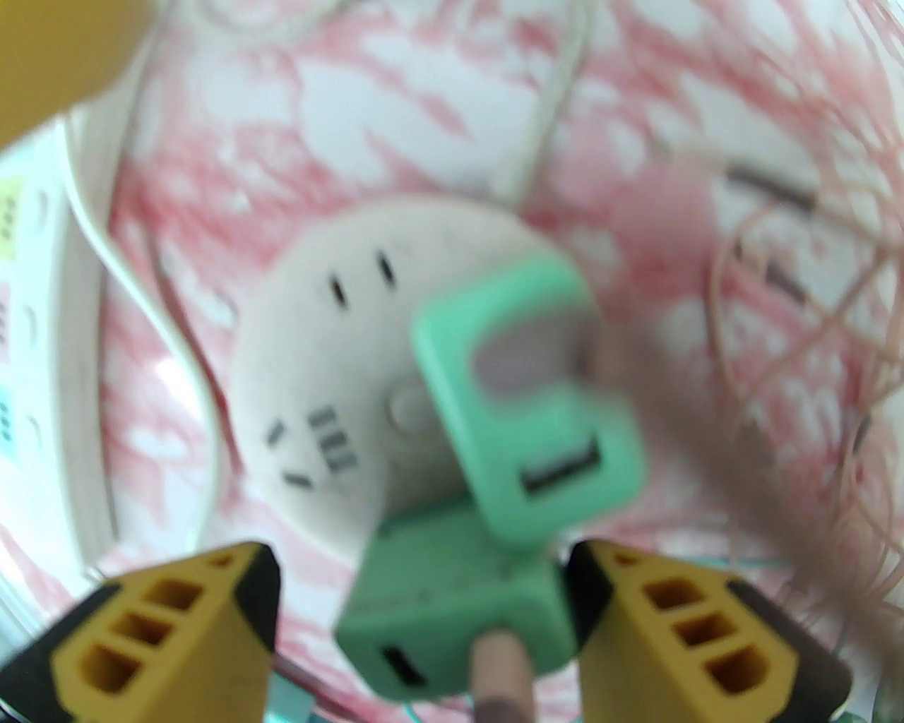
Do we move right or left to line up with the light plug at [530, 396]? right
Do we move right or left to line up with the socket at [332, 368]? left
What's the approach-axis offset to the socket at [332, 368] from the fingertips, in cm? approximately 4.0 centimetres
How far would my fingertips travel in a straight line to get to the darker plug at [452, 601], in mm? approximately 26 millimetres
